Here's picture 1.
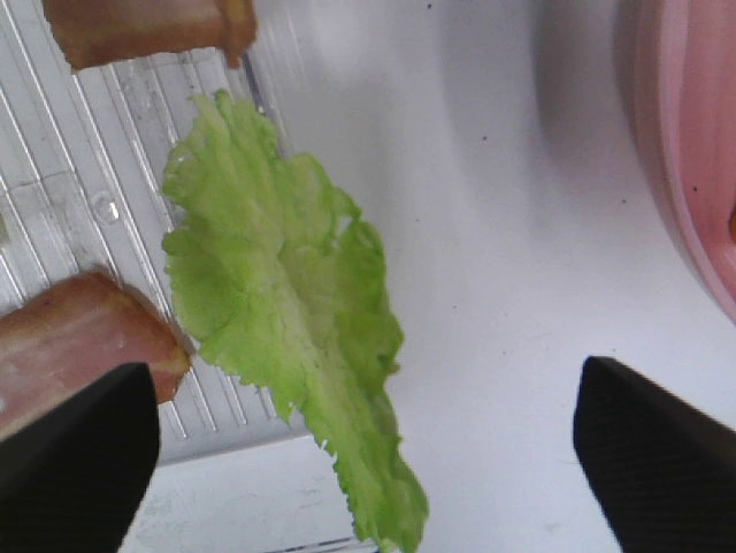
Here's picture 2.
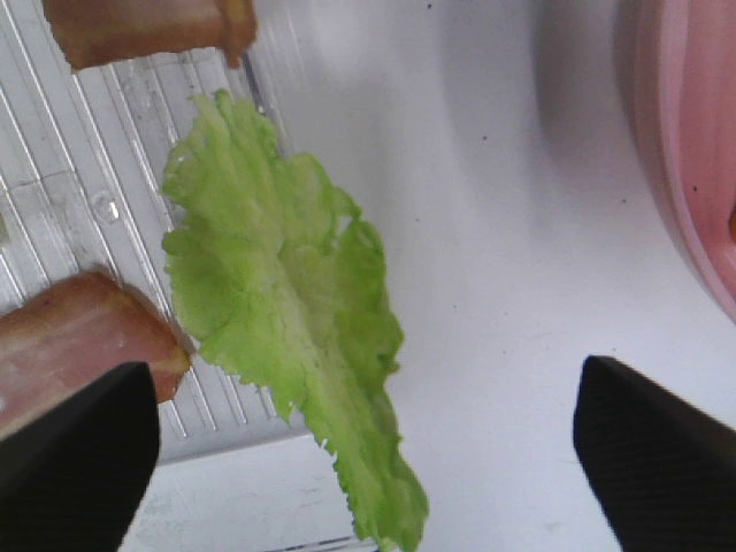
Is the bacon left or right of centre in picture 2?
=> left
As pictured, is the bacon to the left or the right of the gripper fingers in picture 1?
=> left
